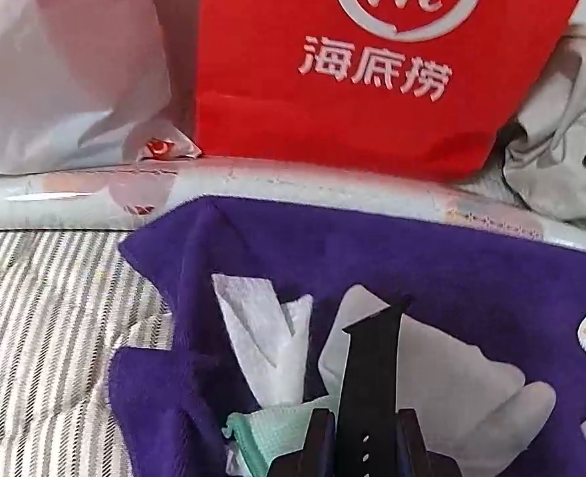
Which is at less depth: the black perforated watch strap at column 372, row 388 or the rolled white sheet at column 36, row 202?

the black perforated watch strap

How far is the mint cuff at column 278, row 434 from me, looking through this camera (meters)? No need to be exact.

That's 0.14 meters.

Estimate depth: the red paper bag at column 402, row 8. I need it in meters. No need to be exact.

It's 0.21 meters away.

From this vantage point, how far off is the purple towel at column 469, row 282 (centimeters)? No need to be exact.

Estimated at 24 centimeters.

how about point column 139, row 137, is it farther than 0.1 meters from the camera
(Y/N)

Y

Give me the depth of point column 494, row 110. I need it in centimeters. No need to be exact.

26 centimeters from the camera.

